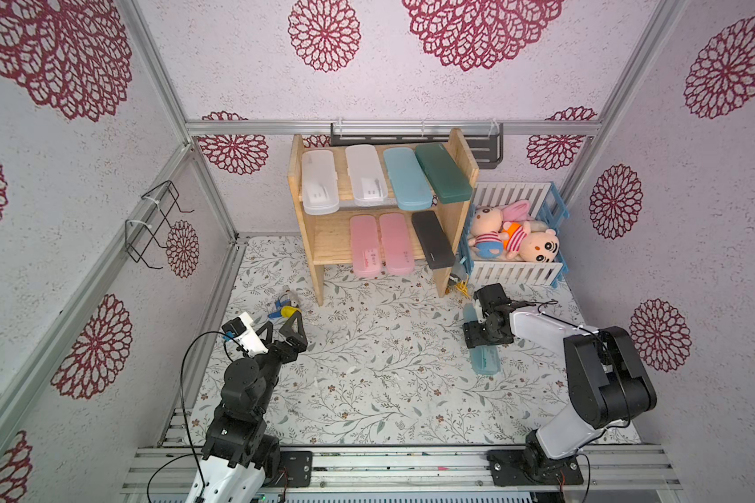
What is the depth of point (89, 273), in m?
0.652
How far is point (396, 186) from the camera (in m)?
0.711
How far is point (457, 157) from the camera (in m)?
0.796
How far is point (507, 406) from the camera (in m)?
0.847
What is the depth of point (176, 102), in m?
0.888
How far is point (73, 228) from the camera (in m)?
0.616
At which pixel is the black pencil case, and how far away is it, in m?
(438, 251), 0.889 m
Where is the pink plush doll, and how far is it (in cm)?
(489, 235), 105.6 cm
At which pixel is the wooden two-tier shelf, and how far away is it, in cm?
(458, 146), 78.5 cm
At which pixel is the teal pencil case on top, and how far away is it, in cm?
(412, 192), 70.8 cm
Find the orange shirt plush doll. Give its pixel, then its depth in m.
(519, 242), 1.052 m
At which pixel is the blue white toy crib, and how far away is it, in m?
(548, 207), 1.178 m
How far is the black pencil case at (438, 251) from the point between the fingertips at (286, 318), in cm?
42.6
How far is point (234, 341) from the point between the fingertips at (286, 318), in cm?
14.5
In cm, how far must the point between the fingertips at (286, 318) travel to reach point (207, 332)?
21.1
